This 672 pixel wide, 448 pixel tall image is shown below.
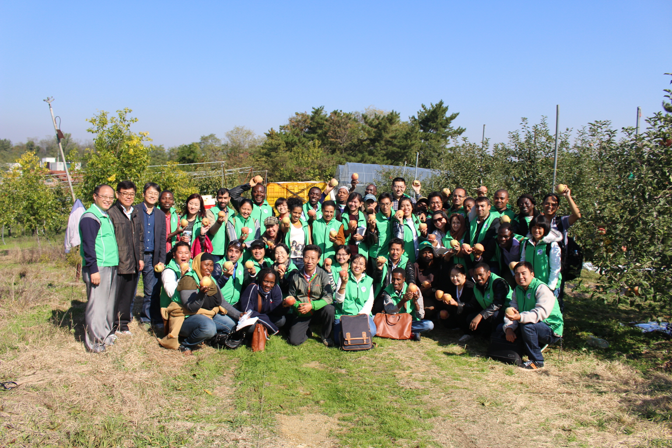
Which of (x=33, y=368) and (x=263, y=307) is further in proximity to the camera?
(x=263, y=307)

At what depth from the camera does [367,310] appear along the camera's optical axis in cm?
605

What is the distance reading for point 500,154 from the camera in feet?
34.2

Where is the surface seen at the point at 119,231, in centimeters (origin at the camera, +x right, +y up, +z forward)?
(-273, -9, 546)

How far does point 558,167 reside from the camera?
8555 millimetres

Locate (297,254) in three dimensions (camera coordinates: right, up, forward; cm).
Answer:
(-58, -46, 655)

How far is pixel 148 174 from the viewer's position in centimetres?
1183

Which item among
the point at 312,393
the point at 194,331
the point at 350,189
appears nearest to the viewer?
the point at 312,393

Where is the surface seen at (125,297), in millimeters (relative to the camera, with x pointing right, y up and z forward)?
(-2800, -978, 5750)

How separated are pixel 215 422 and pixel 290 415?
2.19 feet

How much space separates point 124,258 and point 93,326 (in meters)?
0.90

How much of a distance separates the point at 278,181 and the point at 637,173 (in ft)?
107

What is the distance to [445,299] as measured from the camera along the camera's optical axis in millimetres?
5980

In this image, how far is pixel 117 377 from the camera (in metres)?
4.40

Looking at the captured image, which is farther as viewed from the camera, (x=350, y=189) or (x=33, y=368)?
(x=350, y=189)

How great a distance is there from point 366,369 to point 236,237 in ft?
9.29

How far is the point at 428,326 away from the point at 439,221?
158cm

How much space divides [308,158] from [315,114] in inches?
475

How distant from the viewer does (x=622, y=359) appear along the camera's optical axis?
5.42 m

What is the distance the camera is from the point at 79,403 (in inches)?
152

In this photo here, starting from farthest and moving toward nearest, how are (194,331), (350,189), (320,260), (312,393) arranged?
(350,189), (320,260), (194,331), (312,393)

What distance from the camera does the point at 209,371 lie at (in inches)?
192

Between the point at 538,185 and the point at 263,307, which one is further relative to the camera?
the point at 538,185
